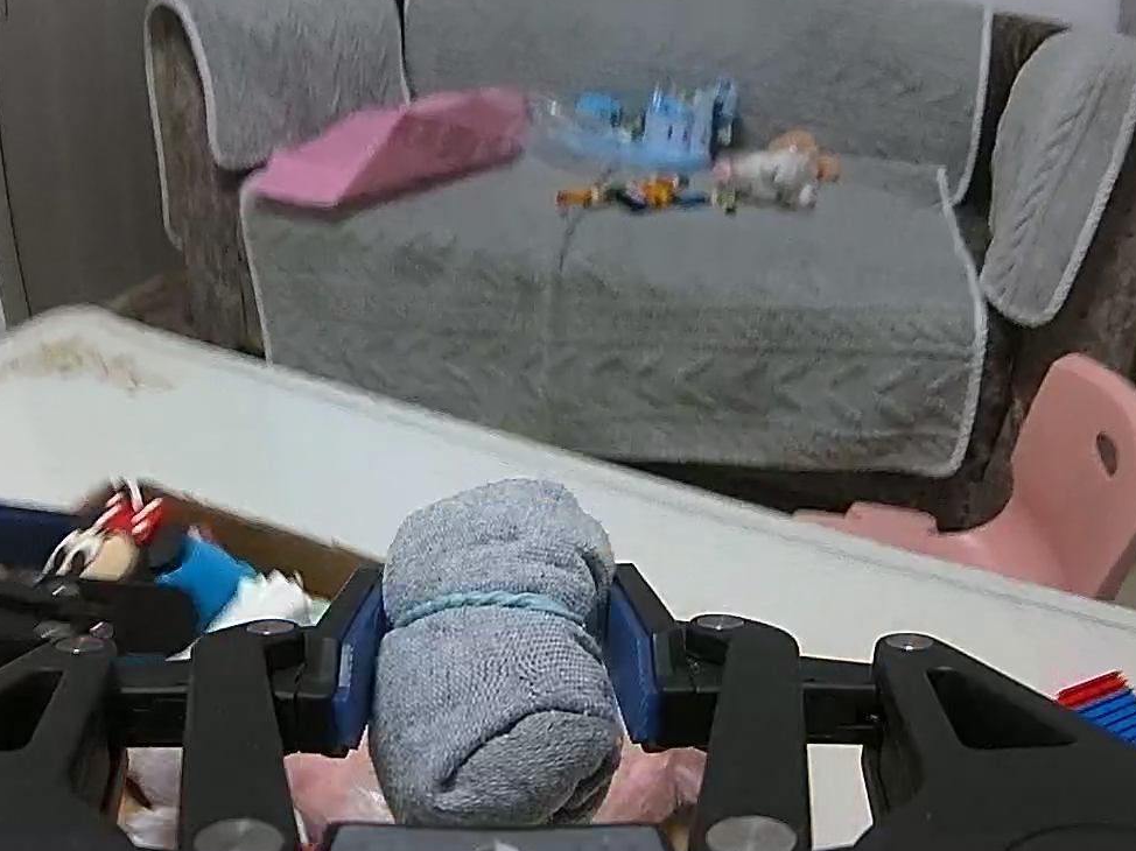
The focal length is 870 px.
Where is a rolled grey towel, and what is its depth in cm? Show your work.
Location: (492, 661)
Edges: (380, 652), (604, 652)
Size in the image = 604 − 380 = 224 px
Actual size ≈ 3.1 cm
Depth = focal length × actual size ÷ size in the image = 870 × 3.1 ÷ 224 = 12.0 cm
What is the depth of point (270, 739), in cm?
7.3
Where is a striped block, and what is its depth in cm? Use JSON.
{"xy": [1117, 705], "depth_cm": 30.4}
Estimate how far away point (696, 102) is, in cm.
141.7
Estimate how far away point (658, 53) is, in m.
1.503
